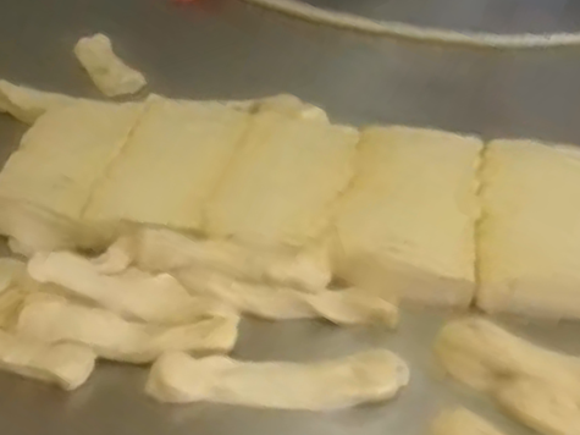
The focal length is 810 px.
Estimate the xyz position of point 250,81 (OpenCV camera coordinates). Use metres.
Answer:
(-0.058, -0.187, 1.122)

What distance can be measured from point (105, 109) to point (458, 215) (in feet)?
1.137

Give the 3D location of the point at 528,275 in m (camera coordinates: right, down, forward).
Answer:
(0.170, 0.042, 0.648)

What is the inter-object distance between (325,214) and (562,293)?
0.586ft

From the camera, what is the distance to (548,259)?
2.148ft

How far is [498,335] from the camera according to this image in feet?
1.954

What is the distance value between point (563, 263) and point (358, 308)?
0.153 meters

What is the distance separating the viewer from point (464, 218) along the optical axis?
2.242 feet

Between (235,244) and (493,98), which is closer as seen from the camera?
(235,244)

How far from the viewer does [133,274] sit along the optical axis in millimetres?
634

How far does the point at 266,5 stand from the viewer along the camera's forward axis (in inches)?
43.01

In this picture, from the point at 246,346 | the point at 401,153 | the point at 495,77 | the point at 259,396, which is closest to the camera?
the point at 259,396

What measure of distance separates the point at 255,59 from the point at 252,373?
631 mm

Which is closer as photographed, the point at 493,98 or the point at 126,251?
the point at 126,251

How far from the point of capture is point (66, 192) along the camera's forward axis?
0.689 meters

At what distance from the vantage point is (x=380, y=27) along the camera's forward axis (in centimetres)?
108.0

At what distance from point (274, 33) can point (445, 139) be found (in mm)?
414

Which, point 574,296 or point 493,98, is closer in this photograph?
point 574,296

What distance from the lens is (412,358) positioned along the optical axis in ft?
2.012

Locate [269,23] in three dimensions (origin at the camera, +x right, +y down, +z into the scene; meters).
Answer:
(-0.032, -0.260, 1.098)

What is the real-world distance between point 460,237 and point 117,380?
0.289 metres

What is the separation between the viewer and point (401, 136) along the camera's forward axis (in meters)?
0.773

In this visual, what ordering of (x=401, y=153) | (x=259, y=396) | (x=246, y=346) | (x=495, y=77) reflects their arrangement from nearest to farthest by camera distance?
1. (x=259, y=396)
2. (x=246, y=346)
3. (x=401, y=153)
4. (x=495, y=77)
